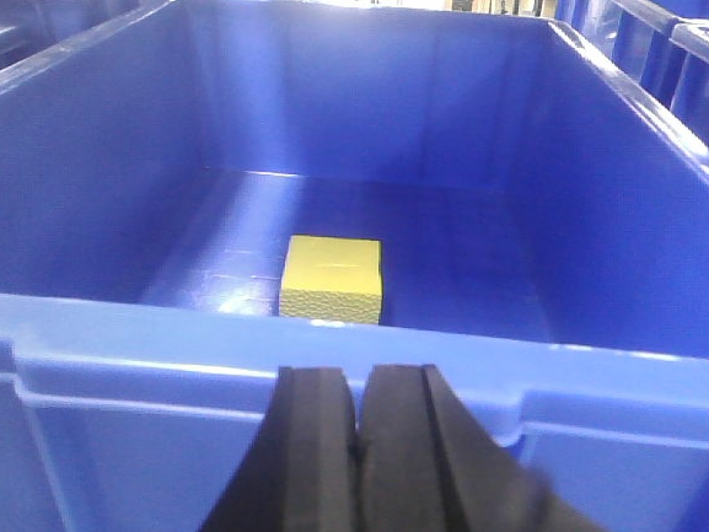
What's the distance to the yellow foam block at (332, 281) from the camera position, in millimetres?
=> 364 millimeters
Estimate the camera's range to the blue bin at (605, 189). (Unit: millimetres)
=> 359 millimeters
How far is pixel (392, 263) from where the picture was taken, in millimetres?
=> 480 millimeters
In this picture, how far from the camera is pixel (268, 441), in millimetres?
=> 90 millimeters
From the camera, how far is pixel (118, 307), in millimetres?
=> 173 millimeters
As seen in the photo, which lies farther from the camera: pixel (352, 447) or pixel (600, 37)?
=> Pixel (600, 37)
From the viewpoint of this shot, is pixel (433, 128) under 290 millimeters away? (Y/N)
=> N
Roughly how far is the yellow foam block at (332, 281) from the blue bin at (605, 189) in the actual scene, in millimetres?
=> 171 millimeters
